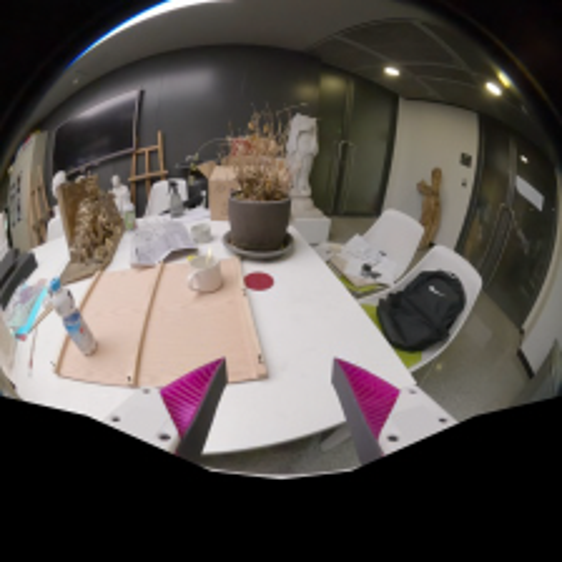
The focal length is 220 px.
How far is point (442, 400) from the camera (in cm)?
106.6
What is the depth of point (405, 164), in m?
3.07
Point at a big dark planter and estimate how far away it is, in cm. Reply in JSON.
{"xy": [254, 224], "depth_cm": 68.4}
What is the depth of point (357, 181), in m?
3.31
